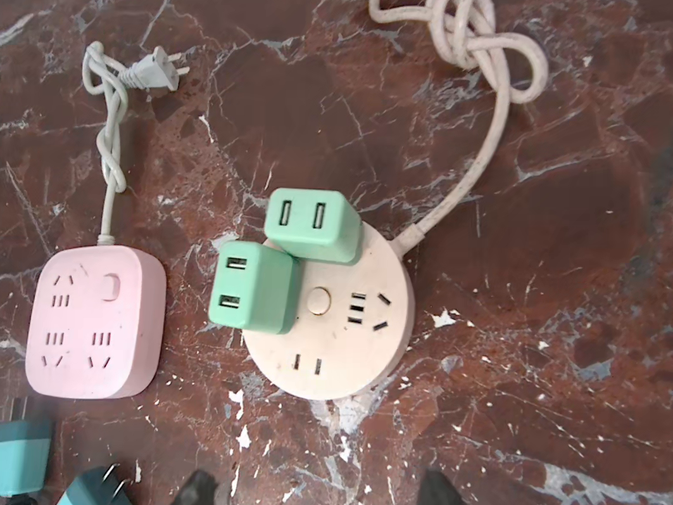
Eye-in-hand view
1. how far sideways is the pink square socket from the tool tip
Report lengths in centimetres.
Left by 14.1 cm.
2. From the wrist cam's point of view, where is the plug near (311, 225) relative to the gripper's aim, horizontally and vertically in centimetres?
Right by 0.3 cm / up by 0.2 cm.
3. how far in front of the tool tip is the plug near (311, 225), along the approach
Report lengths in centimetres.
12.8 cm.
